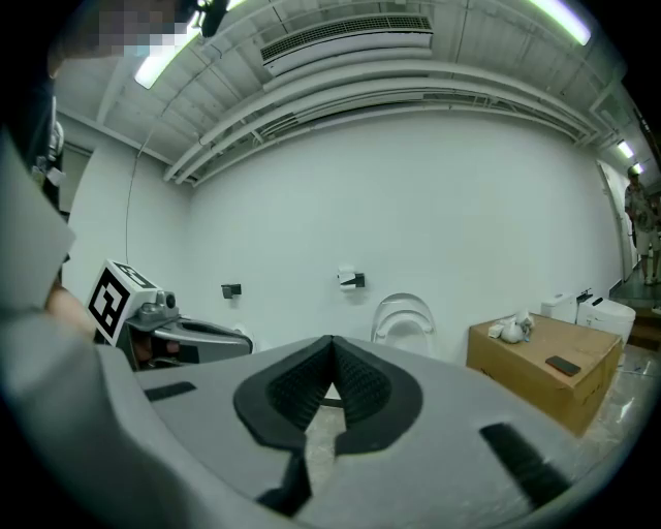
Query: Work out how far the spot at (195, 245) is from the camera's viewpoint. Roughly is fine. Tell me briefly.
Result: 163cm or so.
Query: Say which is nearer to the lens: the spot at (446, 133) or the spot at (231, 227). Tell me briefly.
Result: The spot at (446, 133) is closest.
Query: At what distance from the camera does the spot at (360, 294) appear? Roughly is fine. Tell me briefly.
Result: About 106cm.
